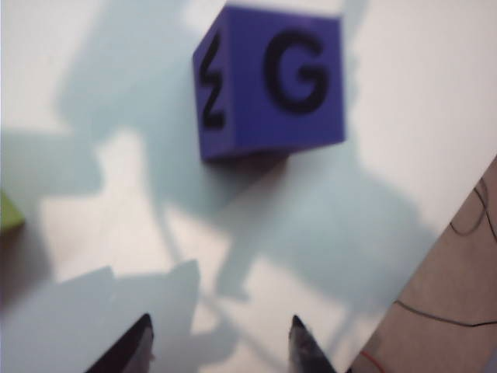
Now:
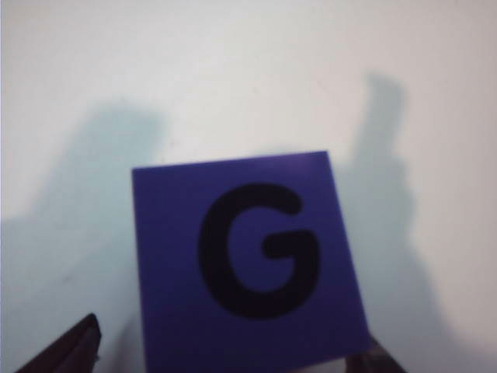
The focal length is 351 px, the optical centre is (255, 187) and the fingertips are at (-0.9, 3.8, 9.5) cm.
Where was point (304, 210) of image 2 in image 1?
[322, 54]
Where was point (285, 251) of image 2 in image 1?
[311, 76]
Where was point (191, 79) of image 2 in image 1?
out of view
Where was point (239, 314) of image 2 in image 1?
[283, 108]
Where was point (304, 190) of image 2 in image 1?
[323, 42]
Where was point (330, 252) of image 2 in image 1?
[334, 83]
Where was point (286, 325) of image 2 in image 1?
[306, 120]
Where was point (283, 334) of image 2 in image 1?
[303, 125]
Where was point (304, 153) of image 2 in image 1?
[325, 20]
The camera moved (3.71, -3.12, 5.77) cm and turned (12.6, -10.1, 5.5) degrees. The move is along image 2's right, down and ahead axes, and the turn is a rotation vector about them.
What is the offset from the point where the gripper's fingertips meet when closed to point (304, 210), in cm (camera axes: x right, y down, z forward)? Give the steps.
Same point in image 1: (322, 54)
Lens distortion: small
Corrected for the turn = (322, 54) rotated by (-12.6, 10.1, -5.5) degrees = (374, 124)
Shift in y = 124 − 210 = -86 px
Pixels from centre = 124 − 187 = -63 px
Depth = (focal length × move down − pixels from centre × move ahead) ÷ shift = (351 × (-3.12) − (-63) × 5.77) ÷ (-86) = (-1095.12 − (-363.51)) ÷ (-86) = -731.61 ÷ (-86) = 8.5 cm
Right of the camera = (x − centre x) × depth ÷ focal length = (304 − 255) × 8.5 ÷ 351 = 1.2 cm
Down from the camera = (y − centre y) × depth ÷ focal length = (210 − 187) × 8.5 ÷ 351 = 0.6 cm
From the fingertips = (right, down, depth) − fingertips = (1.2, 0.6, 8.5) − (-0.9, 3.8, 9.5) = (2.1, -3.2, -1.0) cm
Between the fingers? no
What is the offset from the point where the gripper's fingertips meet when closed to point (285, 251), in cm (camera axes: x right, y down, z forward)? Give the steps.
Same point in image 1: (311, 76)
Lens distortion: small
Corrected for the turn = (311, 76) rotated by (-12.6, 10.1, -5.5) degrees = (366, 146)
Shift in y = 146 − 251 = -105 px
Pixels from centre = 146 − 187 = -41 px
Depth = (focal length × move down − pixels from centre × move ahead) ÷ shift = (351 × (-3.12) − (-41) × 5.77) ÷ (-105) = (-1095.12 − (-236.57)) ÷ (-105) = -858.55 ÷ (-105) = 8.2 cm
Right of the camera = (x − centre x) × depth ÷ focal length = (285 − 255) × 8.2 ÷ 351 = 0.7 cm
Down from the camera = (y − centre y) × depth ÷ focal length = (251 − 187) × 8.2 ÷ 351 = 1.5 cm
From the fingertips = (right, down, depth) − fingertips = (0.7, 1.5, 8.2) − (-0.9, 3.8, 9.5) = (1.6, -2.3, -1.3) cm
Between the fingers? no
